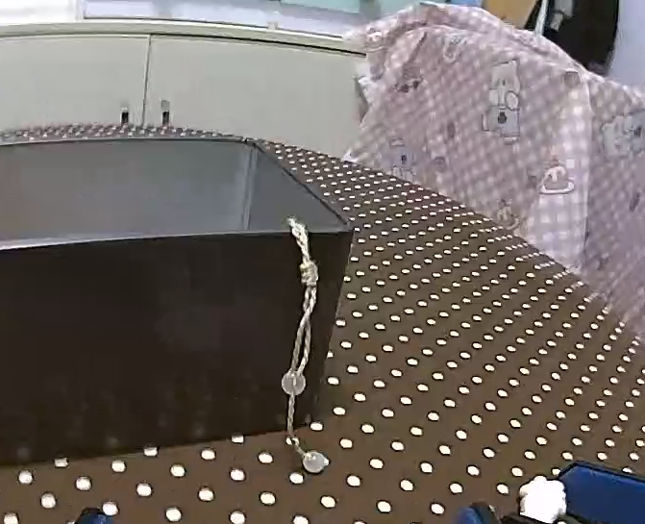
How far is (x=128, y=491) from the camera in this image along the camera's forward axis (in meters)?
0.14

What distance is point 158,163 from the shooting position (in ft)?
0.71

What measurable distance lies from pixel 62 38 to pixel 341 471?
0.90m

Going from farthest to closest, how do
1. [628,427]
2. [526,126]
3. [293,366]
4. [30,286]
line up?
[526,126], [628,427], [293,366], [30,286]

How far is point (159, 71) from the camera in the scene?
3.062 feet

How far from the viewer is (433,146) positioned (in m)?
1.04

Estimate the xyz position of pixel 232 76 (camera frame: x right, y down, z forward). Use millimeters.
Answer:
(-151, -326, 993)

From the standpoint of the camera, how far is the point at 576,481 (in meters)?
0.17

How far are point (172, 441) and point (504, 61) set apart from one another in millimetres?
864

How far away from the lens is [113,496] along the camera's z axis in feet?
0.46

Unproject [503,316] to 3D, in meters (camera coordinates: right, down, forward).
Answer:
(0.087, 0.024, 0.278)

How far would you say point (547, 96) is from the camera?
796 millimetres

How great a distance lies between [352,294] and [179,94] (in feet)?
2.63

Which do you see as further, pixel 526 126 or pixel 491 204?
pixel 491 204

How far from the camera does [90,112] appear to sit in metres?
0.91

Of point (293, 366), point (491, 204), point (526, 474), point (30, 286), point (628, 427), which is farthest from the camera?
point (491, 204)

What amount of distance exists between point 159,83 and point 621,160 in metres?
0.74

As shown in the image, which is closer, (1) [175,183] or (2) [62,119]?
(1) [175,183]

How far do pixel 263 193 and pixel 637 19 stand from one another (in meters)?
1.45

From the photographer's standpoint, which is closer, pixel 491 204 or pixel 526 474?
pixel 526 474

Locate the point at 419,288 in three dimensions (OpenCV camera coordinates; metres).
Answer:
(0.047, 0.012, 0.288)

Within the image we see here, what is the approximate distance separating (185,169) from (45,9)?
4.076 ft

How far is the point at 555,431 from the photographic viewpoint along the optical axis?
206 mm
